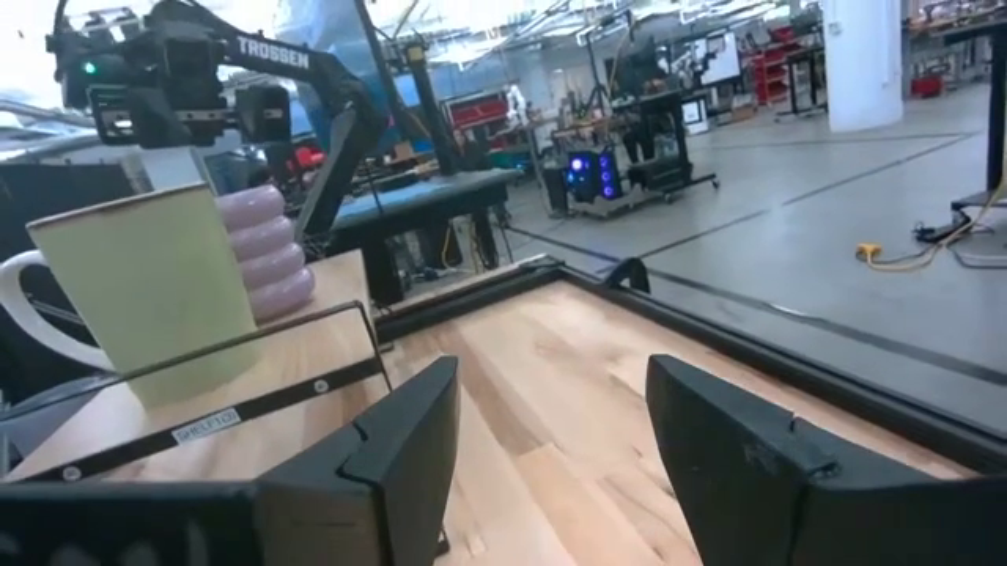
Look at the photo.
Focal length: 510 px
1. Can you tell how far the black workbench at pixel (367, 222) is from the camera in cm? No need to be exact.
106
